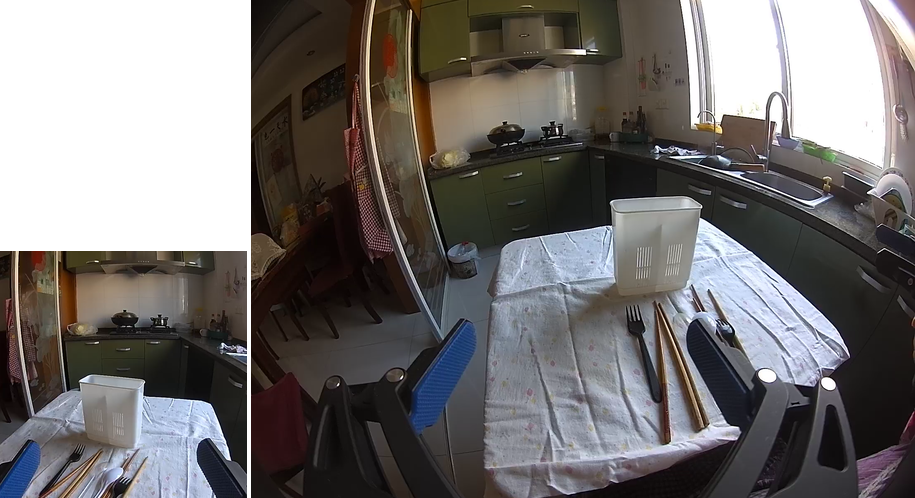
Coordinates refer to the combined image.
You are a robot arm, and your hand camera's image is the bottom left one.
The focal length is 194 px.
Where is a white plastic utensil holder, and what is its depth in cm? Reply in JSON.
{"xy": [112, 410], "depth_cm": 42.2}
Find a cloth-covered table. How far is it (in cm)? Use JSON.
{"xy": [181, 465], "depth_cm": 38.5}
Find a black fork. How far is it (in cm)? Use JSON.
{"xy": [63, 469], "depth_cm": 37.7}
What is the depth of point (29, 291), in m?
1.26
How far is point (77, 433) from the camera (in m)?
0.51
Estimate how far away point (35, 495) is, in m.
0.31
